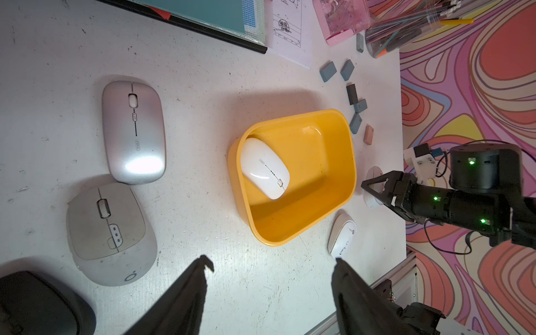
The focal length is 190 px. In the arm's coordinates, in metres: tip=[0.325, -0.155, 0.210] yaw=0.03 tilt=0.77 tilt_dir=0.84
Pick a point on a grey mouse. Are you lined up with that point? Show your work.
Grey mouse: pixel (133, 119)
Where the gripper would land if it went straight down: (188, 211)
Offset right in the picture ≈ -0.065 m
Offset up in the picture ≈ 0.104 m
Picture right, in the arm's axes = (cos(yaw), sin(yaw)) = (cos(0.03), sin(0.03)) = (1.000, 0.030)
Picture up, in the arm's axes = (-sin(yaw), cos(yaw)) = (-0.030, 1.000)
Move = offset right · picture right + offset up · picture up = -0.065 · (1.000, 0.030) + 0.104 · (-0.030, 1.000) = (-0.068, 0.102) m
Goal = tip + move = (0.325, -0.155) + (-0.068, 0.102) = (0.257, -0.053) m
Length of the move = √((-0.068)² + 0.102²) = 0.123 m
Lined up (within 0.02 m)? 0.123 ≥ 0.02, so no
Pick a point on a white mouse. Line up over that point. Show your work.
White mouse: pixel (265, 170)
Where the gripper would land if it went straight down: (188, 211)
Offset right in the picture ≈ 0.103 m
Offset up in the picture ≈ 0.053 m
Picture right, in the arm's axes = (cos(yaw), sin(yaw)) = (cos(0.03), sin(0.03)) = (1.000, 0.030)
Picture up, in the arm's axes = (-sin(yaw), cos(yaw)) = (-0.030, 1.000)
Move = offset right · picture right + offset up · picture up = 0.103 · (1.000, 0.030) + 0.053 · (-0.030, 1.000) = (0.101, 0.056) m
Goal = tip + move = (0.325, -0.155) + (0.101, 0.056) = (0.426, -0.099) m
Length of the move = √(0.101² + 0.056²) = 0.115 m
Lined up already (within 0.02 m)? 0.115 ≥ 0.02, so no
